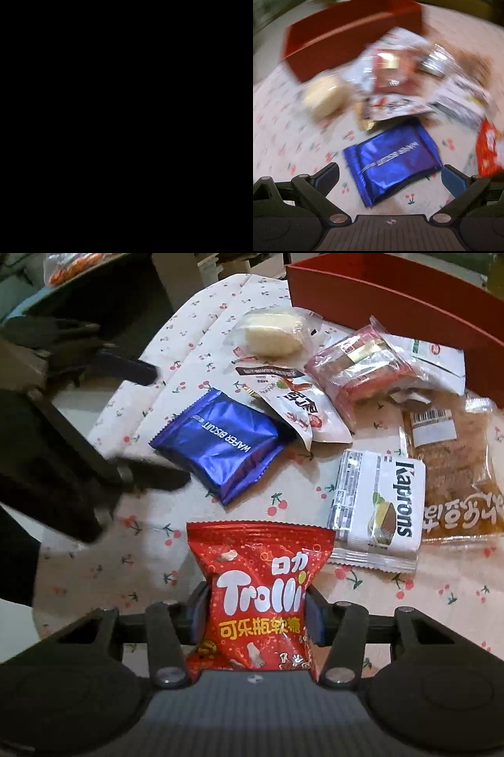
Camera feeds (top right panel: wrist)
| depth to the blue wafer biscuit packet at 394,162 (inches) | 7.8 |
